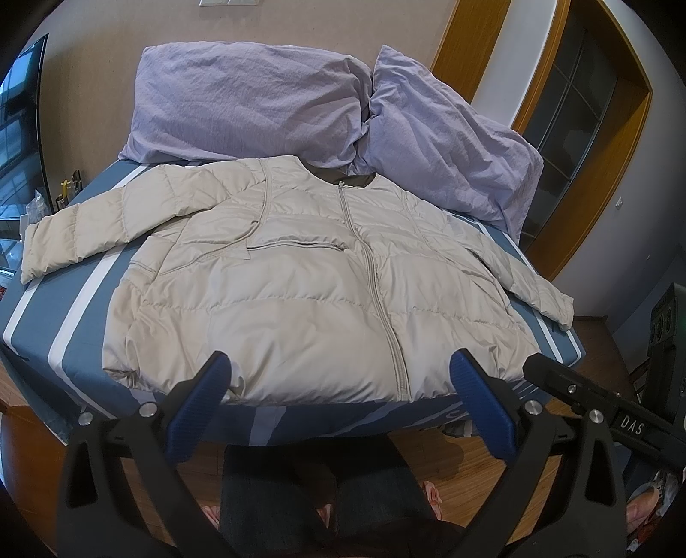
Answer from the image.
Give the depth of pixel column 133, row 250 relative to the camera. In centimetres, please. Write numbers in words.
Twenty-eight centimetres

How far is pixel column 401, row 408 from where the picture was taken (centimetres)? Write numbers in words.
Twenty-four centimetres

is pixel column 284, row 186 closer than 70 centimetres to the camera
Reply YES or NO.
YES

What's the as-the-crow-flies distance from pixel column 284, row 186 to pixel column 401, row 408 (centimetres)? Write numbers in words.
Forty-three centimetres

